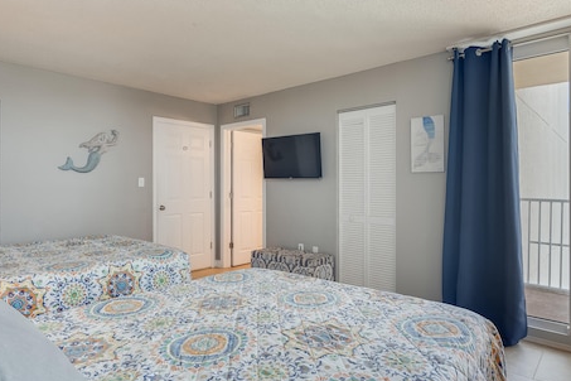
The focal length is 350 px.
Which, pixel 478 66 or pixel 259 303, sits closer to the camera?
pixel 259 303

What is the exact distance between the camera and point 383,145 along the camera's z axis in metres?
3.69

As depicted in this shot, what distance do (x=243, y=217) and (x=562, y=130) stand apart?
14.0 ft

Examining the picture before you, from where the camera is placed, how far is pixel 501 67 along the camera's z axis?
8.97ft

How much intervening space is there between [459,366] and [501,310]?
197cm

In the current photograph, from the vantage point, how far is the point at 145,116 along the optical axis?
15.3 ft

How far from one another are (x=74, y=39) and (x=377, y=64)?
2.79 metres

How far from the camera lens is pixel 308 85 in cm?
432

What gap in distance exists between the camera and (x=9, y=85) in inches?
145

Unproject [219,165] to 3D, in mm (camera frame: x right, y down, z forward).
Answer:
(-990, -386, 5471)

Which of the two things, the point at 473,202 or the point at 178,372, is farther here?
the point at 473,202

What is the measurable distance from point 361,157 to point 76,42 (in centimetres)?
289

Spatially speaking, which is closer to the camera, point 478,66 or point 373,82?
point 478,66

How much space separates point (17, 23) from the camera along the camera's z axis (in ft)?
8.96

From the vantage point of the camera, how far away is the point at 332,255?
4.10m

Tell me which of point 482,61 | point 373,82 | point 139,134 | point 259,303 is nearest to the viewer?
point 259,303

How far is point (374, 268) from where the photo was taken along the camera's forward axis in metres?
3.78

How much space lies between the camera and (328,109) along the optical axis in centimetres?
412

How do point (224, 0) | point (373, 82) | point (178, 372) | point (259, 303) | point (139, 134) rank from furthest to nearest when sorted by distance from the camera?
point (139, 134) → point (373, 82) → point (224, 0) → point (259, 303) → point (178, 372)

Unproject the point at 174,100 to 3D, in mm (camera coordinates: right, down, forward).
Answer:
(-1531, -1264, 4974)

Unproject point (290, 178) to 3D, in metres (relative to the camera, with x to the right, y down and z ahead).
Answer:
(0.08, -0.16, 4.55)

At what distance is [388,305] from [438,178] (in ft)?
6.44

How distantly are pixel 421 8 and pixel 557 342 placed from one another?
2758mm
